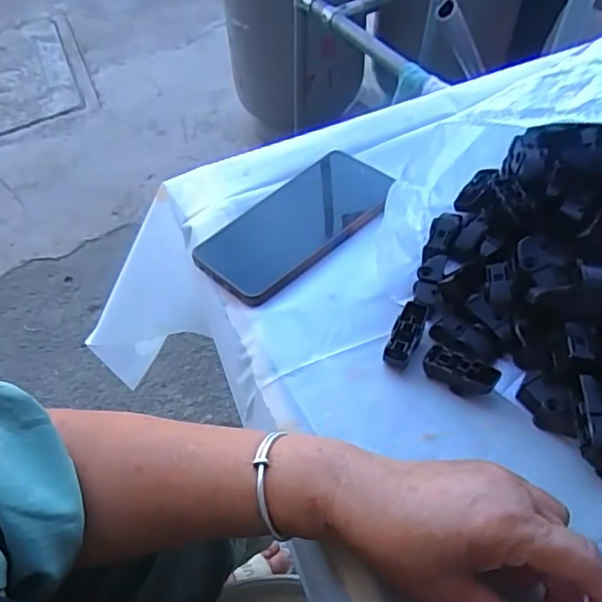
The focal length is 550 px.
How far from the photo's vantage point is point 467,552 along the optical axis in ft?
0.76

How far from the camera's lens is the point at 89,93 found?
1.75 meters

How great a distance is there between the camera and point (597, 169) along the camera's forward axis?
0.43 meters

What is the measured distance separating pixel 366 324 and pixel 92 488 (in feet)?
0.72

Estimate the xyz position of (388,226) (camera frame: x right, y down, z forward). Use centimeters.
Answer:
(5.9, -4.3, 41.5)

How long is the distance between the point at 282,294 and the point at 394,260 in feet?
0.28

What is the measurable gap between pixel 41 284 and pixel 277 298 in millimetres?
1014

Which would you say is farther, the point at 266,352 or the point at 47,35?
the point at 47,35

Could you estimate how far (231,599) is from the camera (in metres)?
0.47

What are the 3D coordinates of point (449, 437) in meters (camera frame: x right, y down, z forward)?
(0.093, 0.090, 0.342)

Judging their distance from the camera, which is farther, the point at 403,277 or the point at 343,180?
the point at 343,180

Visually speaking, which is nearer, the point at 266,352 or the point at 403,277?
the point at 266,352

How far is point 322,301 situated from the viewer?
1.368 feet

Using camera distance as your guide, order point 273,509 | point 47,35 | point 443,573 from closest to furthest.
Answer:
point 443,573, point 273,509, point 47,35

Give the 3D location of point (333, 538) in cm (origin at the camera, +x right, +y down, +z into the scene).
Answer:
(1.6, 12.2, 25.8)

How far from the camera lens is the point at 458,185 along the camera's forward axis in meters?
0.47

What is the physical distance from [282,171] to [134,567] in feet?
1.15

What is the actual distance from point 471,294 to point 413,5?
930mm

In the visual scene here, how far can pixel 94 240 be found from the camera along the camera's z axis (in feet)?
4.36

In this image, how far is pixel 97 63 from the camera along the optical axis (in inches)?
72.11

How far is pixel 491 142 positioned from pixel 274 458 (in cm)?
31.8

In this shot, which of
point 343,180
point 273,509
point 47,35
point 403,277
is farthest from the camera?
point 47,35

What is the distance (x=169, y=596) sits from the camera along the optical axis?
0.36 meters
